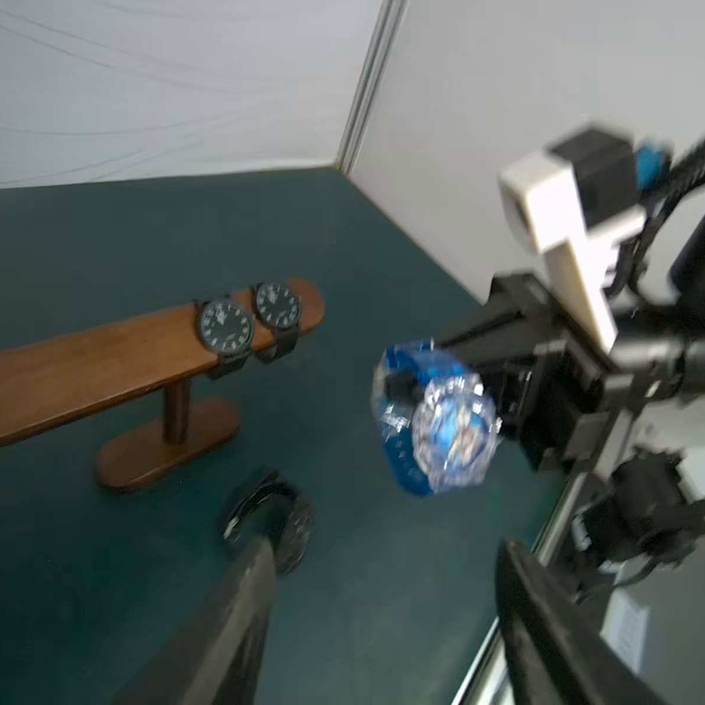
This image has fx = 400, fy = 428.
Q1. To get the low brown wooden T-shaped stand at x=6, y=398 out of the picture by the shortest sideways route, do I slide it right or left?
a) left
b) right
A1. a

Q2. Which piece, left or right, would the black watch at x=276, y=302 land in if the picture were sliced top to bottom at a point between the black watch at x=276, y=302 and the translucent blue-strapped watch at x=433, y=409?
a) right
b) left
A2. b

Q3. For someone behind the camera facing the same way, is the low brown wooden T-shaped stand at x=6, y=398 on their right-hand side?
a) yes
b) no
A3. b

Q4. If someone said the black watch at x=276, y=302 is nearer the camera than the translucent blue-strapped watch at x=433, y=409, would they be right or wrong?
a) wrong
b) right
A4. a

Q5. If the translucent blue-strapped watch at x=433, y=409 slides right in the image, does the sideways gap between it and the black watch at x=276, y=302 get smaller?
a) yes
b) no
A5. b

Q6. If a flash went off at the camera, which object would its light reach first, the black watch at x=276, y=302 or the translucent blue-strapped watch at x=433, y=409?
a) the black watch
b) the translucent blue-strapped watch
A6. b

